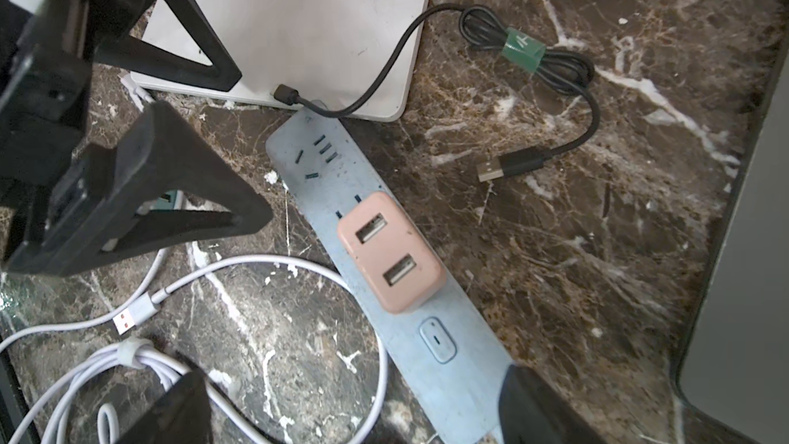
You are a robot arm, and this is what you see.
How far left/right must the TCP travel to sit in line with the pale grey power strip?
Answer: About 41 millimetres to the right, I think.
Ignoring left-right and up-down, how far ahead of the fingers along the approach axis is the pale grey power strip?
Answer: Approximately 51 millimetres.
